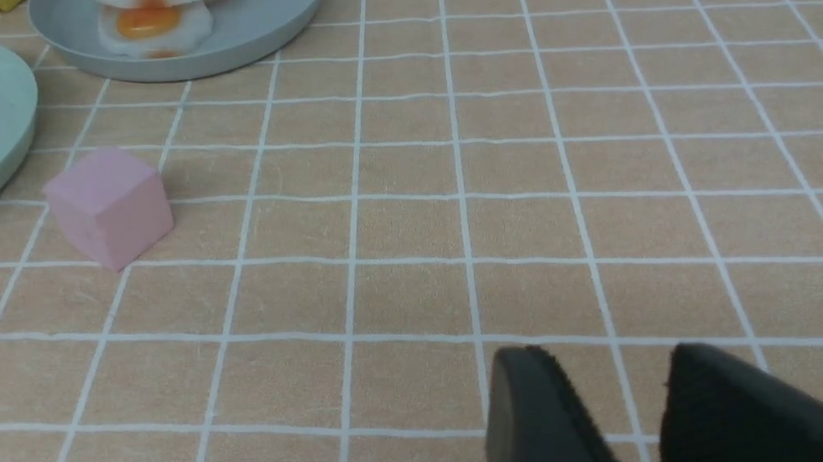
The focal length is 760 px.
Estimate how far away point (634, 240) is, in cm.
30.9
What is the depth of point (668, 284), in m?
0.29
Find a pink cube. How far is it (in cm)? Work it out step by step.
Pixel: (108, 204)
Edge pixels: (81, 159), (143, 252)
Apparent span = sqrt((143 - 81)**2 + (252 - 159)**2) = 112 px
Actual span ~ 4.7 cm
Depth = focal length * actual span / apparent span = 760 * 4.7 / 112 = 31.9 cm
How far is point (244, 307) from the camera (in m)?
0.30
